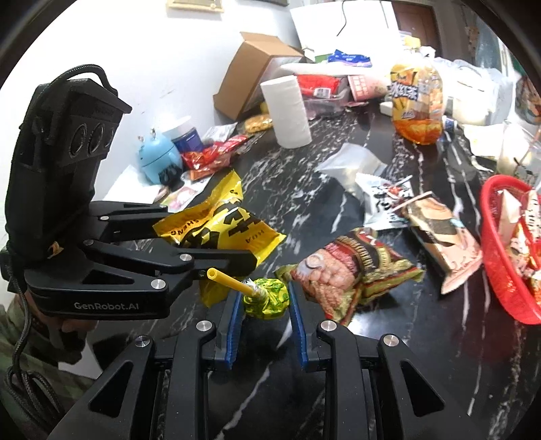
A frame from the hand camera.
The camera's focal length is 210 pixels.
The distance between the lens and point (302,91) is 42 centimetres.
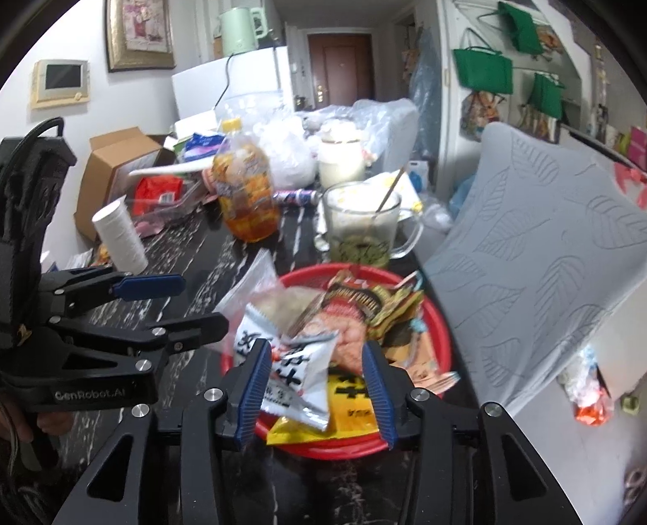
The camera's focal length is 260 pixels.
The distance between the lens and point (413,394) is 7 centimetres.
